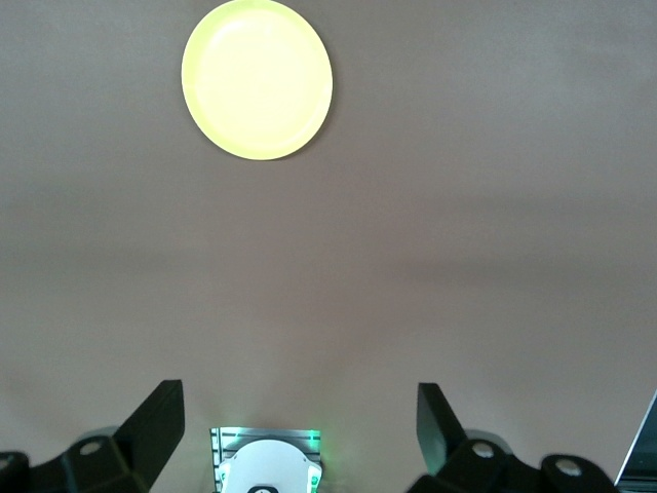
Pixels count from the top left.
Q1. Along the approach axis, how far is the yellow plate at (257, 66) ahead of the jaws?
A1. 14.3 inches

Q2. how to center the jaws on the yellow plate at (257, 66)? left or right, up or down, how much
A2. 3.1 inches left, 9.7 inches up

